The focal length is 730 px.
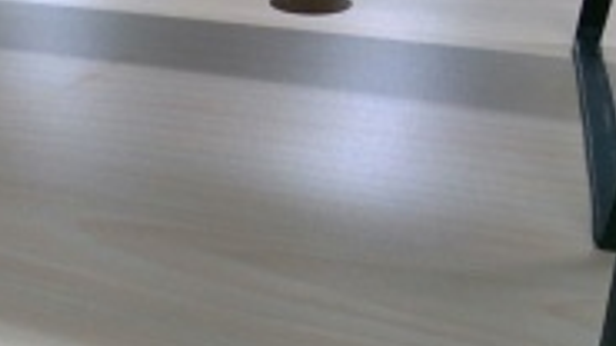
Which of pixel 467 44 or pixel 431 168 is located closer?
pixel 431 168

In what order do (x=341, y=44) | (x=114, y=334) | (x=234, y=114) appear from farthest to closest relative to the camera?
(x=341, y=44)
(x=234, y=114)
(x=114, y=334)

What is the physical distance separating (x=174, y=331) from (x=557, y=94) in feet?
0.612

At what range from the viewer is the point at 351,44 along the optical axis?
0.326 meters

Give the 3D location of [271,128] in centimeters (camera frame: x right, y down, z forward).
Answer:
(-1.3, -1.5, 25.2)

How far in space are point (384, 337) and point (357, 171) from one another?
2.96 inches

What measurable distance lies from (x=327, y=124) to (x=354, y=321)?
0.332 ft

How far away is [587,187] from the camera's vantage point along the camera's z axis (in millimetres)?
227

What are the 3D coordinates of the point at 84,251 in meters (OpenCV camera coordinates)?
(-0.059, 0.021, 0.184)

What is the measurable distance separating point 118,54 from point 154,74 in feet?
0.094

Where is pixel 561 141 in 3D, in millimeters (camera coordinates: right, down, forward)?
(82, -10, 253)

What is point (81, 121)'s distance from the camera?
0.818ft

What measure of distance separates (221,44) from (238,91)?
2.05 inches

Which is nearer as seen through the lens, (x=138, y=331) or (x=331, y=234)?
(x=138, y=331)

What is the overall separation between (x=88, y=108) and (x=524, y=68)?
174 mm

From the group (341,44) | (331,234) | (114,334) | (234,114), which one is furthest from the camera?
(341,44)

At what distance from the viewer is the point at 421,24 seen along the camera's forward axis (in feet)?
1.156

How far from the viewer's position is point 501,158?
24.1 cm

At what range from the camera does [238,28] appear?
339mm

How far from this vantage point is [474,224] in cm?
20.6

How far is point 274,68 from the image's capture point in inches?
11.72

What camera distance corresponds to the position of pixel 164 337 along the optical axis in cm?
15.8

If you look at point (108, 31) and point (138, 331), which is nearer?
point (138, 331)
